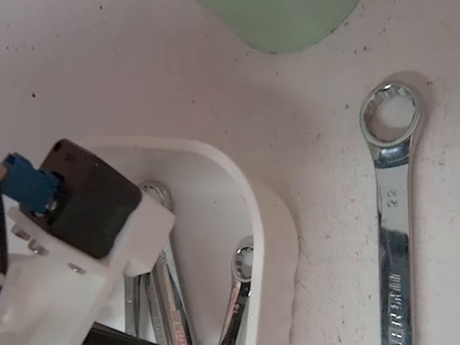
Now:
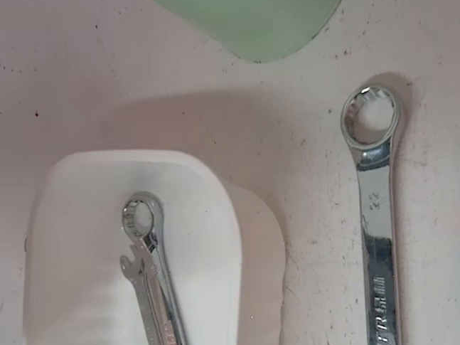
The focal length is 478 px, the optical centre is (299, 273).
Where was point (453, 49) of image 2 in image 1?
out of view
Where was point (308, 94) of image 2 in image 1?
[325, 88]
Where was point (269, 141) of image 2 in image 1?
[283, 134]
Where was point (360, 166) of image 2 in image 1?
[378, 163]
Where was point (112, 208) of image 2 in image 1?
hidden
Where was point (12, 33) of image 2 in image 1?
[7, 9]
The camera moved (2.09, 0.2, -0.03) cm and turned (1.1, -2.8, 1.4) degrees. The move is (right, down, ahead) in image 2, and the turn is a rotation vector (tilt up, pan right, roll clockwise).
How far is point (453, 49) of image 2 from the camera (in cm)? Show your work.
Same point in image 1: out of view, so can't triangulate
Depth by eye ≈ 23.7 cm
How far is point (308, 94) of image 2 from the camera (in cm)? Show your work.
Same point in image 1: (325, 88)
Lens distortion: small, but non-square pixels can throw off triangulation
Depth by eye ≈ 27.6 cm
